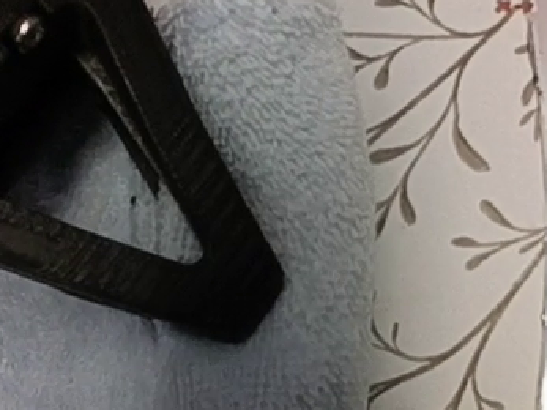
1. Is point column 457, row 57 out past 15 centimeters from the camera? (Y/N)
N.
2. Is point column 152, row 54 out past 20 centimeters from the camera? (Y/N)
N.
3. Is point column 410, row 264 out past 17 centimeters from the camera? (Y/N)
N.
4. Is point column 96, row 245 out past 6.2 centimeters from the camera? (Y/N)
Y.
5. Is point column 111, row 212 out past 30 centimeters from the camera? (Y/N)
N.
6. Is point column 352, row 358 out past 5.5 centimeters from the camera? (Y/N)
Y.
